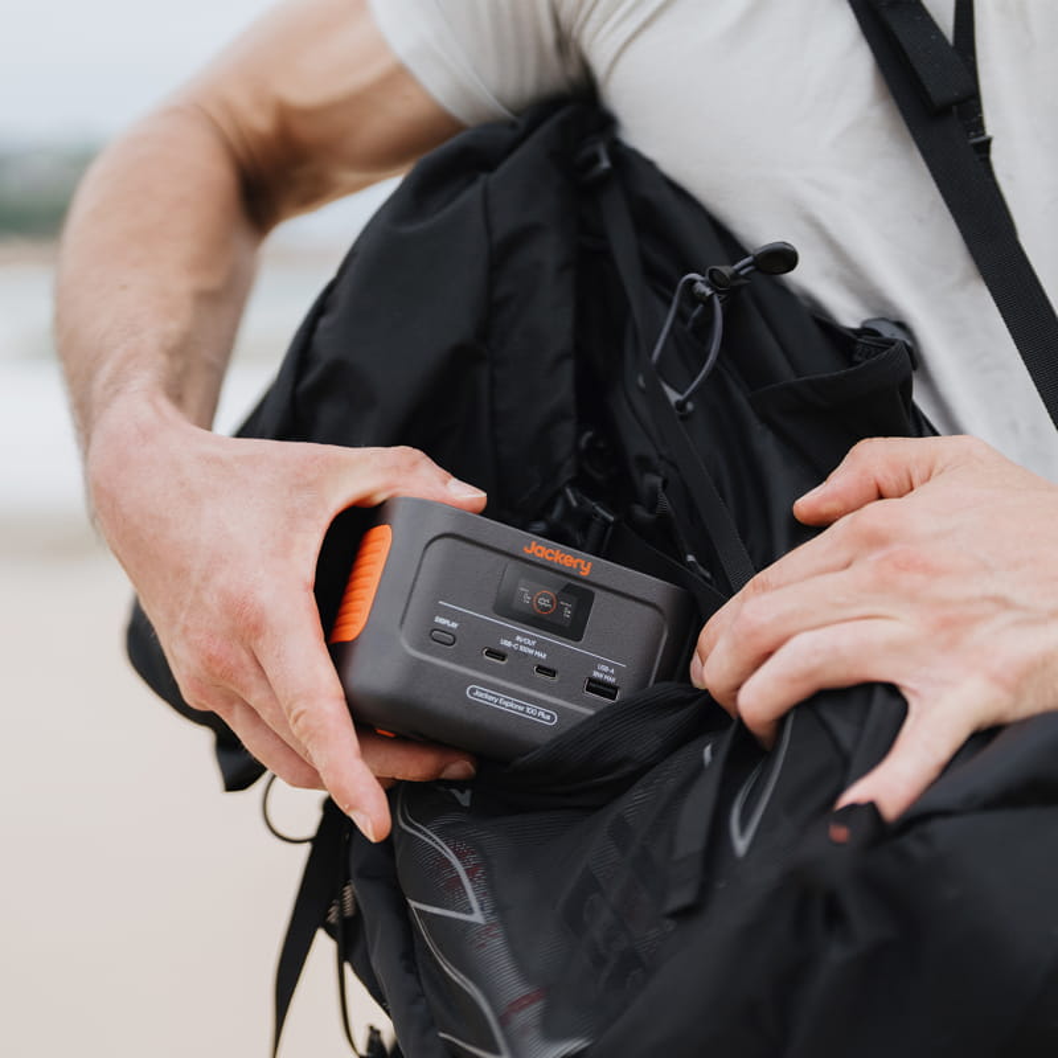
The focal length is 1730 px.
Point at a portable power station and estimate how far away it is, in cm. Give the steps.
Pixel: (493, 630)
Edge pixels: (335, 622), (689, 646)
Apparent span = sqrt((689 - 335)**2 + (646 - 622)**2) = 355 px
Actual span ~ 12.6 cm
Distance from the camera = focal length * actual span / apparent span = 1730 * 12.6 / 355 = 61.4 cm
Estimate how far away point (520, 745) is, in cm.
61.2
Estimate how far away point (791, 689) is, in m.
0.549
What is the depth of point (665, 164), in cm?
70.4
